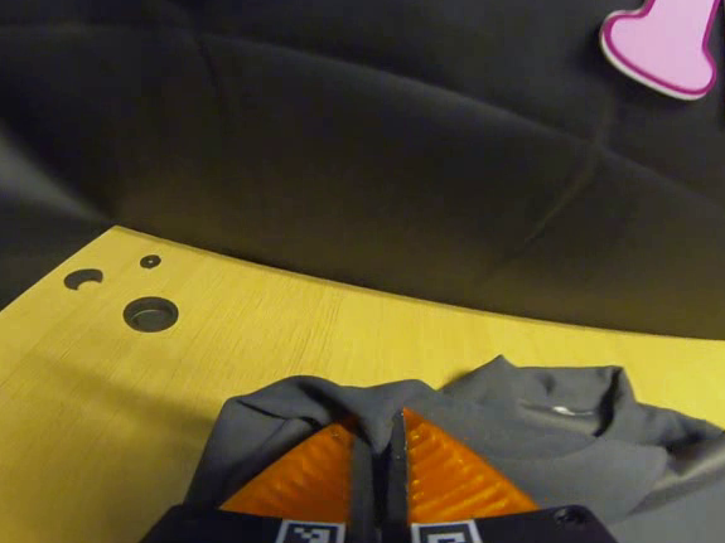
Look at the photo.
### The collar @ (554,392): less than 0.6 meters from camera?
Yep

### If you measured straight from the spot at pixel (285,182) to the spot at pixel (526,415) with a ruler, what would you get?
Approximately 0.310 meters.

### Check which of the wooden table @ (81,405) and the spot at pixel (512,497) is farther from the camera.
I think the wooden table @ (81,405).

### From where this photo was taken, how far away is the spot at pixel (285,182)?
Maybe 0.341 meters.

